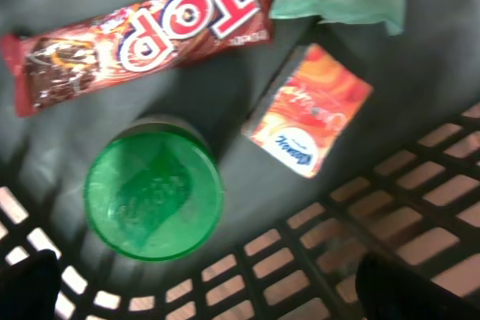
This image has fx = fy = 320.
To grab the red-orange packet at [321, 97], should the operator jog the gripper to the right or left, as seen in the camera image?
right

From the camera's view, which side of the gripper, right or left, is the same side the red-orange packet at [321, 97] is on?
right

